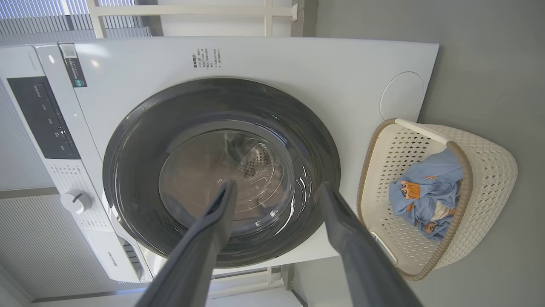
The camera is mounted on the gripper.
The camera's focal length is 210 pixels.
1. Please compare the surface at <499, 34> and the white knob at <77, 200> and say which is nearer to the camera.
surface at <499, 34>
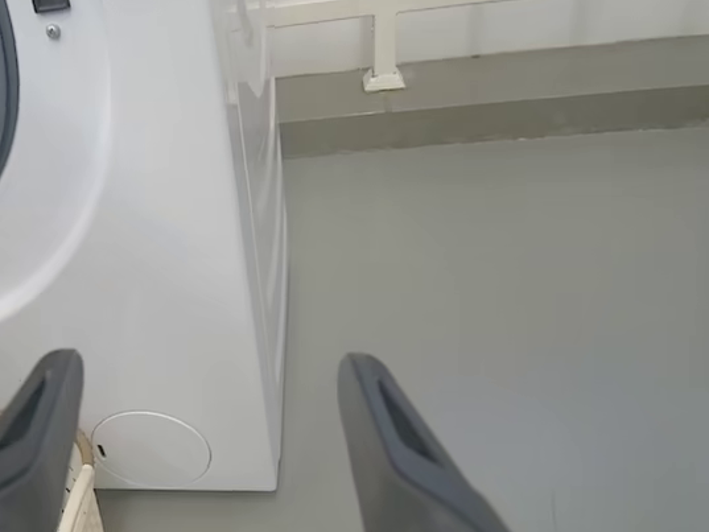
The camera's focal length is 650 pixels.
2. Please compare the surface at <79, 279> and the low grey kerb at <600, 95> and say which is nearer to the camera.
surface at <79, 279>
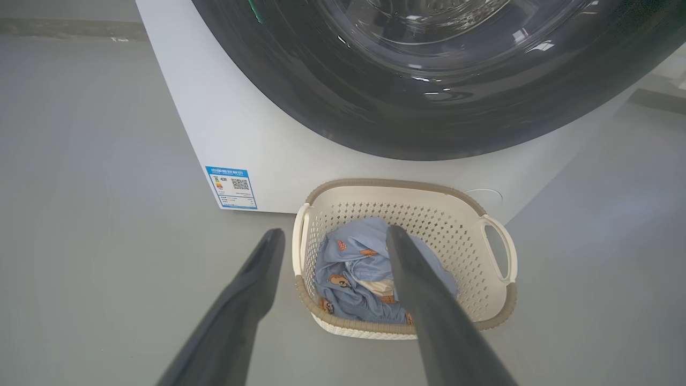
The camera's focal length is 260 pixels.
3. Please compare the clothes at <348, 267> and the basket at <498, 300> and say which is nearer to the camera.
basket
